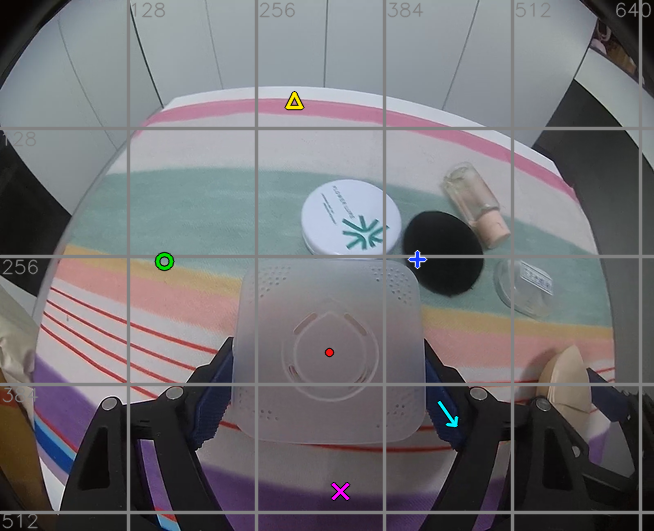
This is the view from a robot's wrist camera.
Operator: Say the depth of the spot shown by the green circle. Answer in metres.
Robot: 0.136
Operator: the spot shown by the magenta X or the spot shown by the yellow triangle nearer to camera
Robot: spot shown by the magenta X
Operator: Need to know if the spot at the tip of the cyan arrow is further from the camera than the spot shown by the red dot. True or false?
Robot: False.
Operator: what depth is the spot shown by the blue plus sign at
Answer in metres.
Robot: 0.134
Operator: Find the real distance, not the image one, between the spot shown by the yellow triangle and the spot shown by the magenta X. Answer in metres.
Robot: 0.316
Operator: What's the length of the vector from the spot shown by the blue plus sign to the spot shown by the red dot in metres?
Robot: 0.075
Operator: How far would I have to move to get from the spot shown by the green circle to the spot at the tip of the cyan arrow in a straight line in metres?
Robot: 0.171
